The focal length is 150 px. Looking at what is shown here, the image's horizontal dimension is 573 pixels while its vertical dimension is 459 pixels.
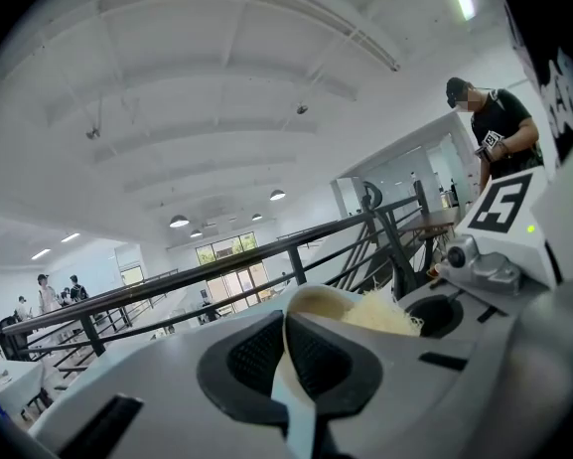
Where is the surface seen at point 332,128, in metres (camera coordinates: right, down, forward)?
(1.267, -2.798, 3.677)

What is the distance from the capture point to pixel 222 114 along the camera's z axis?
2590 millimetres

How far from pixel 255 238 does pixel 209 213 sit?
91.21 inches

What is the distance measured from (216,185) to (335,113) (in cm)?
432.7

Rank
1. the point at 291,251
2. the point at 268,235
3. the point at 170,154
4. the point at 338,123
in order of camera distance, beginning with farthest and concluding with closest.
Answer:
the point at 268,235
the point at 338,123
the point at 170,154
the point at 291,251

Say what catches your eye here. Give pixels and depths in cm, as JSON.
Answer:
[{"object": "bowl", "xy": [313, 299], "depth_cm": 13.9}]

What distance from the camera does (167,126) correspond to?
218.6 cm

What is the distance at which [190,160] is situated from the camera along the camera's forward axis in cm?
343.0

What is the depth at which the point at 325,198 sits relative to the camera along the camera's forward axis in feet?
16.266

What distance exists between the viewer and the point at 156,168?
3003 millimetres

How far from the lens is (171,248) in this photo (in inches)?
217.09

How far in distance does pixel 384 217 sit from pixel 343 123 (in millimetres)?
3928

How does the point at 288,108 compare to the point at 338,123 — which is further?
the point at 338,123

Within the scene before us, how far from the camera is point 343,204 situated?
4.733 metres

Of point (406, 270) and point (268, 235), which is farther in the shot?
point (268, 235)

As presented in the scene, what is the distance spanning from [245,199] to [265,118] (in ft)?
12.383

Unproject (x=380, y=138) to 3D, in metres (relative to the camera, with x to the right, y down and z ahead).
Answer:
(2.152, -2.097, 2.860)

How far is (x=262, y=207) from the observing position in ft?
21.993
